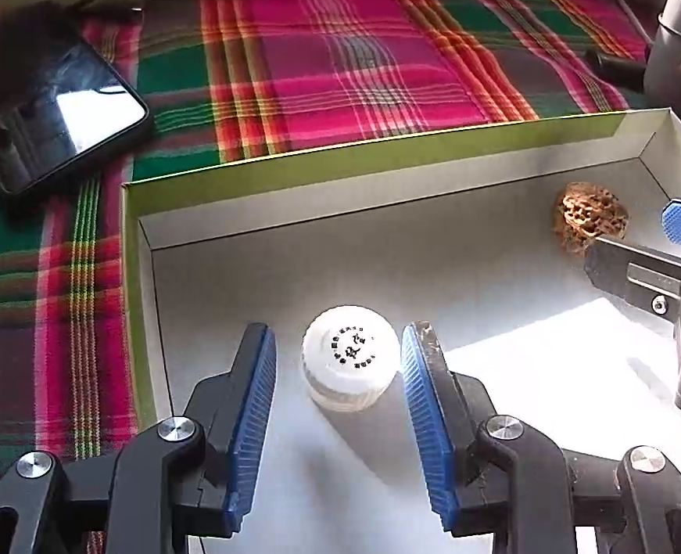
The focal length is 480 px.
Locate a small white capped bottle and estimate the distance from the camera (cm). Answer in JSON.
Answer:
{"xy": [350, 358], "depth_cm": 12.9}

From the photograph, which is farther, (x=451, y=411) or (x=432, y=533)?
(x=432, y=533)

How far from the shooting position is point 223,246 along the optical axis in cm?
16.4

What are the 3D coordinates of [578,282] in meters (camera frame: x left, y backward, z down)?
(-0.091, -0.170, 0.004)

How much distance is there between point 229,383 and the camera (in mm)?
93

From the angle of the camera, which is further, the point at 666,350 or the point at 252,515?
the point at 666,350

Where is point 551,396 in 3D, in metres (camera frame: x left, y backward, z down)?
(-0.070, -0.147, 0.041)

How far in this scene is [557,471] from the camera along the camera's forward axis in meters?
0.068

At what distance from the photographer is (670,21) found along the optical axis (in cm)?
19.4

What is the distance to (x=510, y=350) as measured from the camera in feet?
0.506

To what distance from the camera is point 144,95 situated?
0.662 ft

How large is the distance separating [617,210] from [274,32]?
7.63 inches

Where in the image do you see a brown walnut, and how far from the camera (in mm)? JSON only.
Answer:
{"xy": [587, 221], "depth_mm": 161}

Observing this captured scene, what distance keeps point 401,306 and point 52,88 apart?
0.618 ft

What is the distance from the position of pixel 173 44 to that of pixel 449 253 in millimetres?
180

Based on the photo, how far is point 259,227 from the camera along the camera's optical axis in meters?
0.167

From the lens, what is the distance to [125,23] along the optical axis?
9.28 inches

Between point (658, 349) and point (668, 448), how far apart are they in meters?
0.040

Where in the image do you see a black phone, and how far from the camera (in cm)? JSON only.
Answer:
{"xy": [55, 113], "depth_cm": 18.0}

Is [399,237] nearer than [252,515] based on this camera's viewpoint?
No
